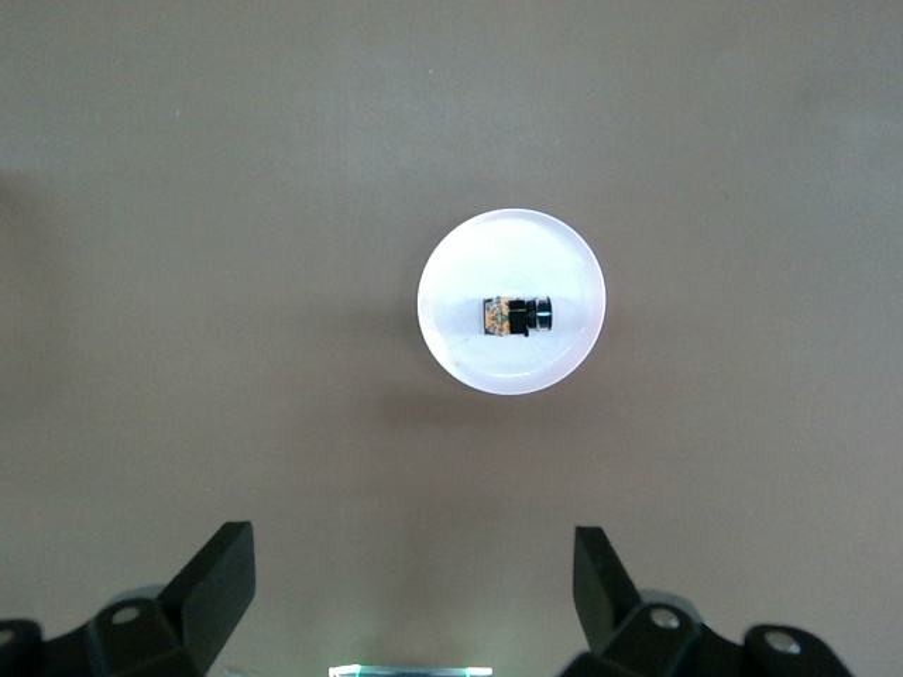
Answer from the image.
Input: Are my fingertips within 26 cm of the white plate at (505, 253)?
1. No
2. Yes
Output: 1
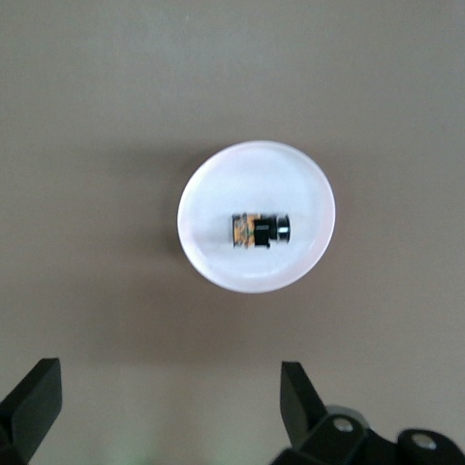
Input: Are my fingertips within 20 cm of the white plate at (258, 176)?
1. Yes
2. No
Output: 2
